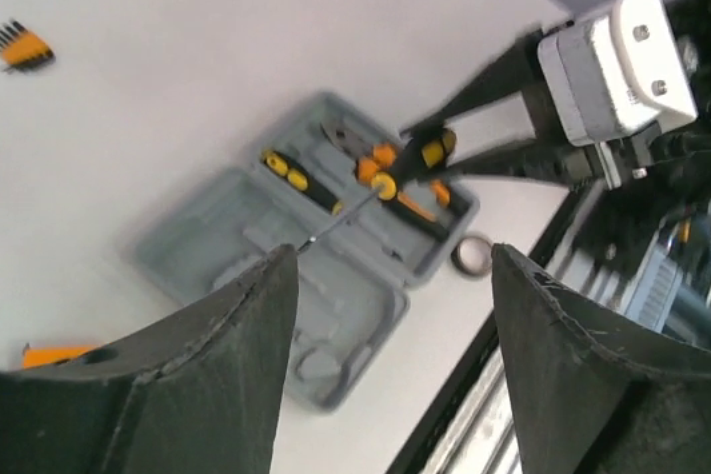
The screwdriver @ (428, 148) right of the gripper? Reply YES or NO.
YES

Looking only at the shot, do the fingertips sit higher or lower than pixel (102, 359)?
In the shot, the fingertips appear higher than pixel (102, 359).

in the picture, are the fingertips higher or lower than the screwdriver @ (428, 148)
The fingertips are lower in the picture.

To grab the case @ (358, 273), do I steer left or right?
Left, I think.

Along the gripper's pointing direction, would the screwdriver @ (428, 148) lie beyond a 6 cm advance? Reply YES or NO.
YES

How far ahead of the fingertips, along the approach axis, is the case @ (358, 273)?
It's 157 mm.

